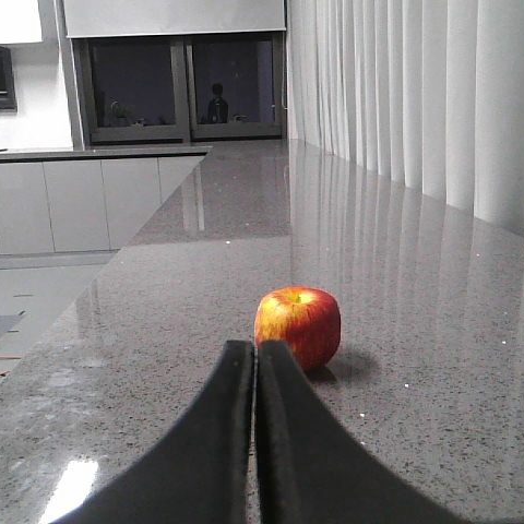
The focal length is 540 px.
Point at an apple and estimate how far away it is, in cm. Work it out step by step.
Location: (297, 324)
Opposite edges: (260, 303), (339, 343)
Apparent span = √((339 − 260)² + (343 − 303)²) = 89 px
Physical span ≈ 7.1 cm
Distance = focal length × physical span / apparent span = 540 × 7.1 / 89 = 43.1 cm
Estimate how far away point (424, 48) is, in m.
1.222
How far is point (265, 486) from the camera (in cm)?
8.5
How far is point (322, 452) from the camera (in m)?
0.079
